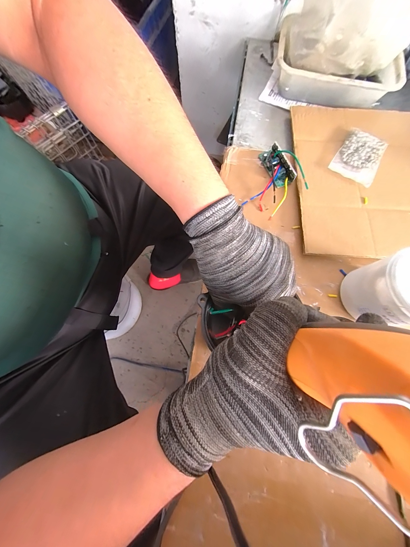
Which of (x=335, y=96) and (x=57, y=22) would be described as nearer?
(x=57, y=22)

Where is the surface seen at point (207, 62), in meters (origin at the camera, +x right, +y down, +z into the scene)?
(0.007, -0.605, 0.587)

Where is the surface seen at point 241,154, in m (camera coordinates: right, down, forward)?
(0.076, -0.245, 0.419)

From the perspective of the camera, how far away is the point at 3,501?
6.36 inches

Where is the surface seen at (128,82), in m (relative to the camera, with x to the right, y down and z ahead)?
(-0.068, -0.169, 0.181)

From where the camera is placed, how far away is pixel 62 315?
0.268m

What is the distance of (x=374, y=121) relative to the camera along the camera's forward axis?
411 millimetres

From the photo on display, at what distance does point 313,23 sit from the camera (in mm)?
345

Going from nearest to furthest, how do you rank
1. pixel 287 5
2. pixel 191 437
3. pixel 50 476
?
pixel 191 437 → pixel 50 476 → pixel 287 5

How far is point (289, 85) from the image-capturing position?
0.434 m

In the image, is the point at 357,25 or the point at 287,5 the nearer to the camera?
the point at 357,25

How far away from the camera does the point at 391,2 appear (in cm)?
29.1

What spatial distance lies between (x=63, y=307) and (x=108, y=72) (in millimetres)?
255

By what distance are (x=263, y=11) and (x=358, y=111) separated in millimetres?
341

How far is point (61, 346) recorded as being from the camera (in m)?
0.338

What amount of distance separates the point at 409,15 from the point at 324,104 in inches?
5.68

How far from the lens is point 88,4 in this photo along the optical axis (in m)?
0.171

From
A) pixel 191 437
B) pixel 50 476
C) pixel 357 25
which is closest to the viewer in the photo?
pixel 191 437

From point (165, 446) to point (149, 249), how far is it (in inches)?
33.55

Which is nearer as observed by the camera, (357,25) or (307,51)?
(357,25)

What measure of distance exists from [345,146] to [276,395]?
1.598 feet

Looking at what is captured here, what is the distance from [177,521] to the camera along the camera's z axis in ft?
0.827

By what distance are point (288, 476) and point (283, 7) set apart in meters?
0.911
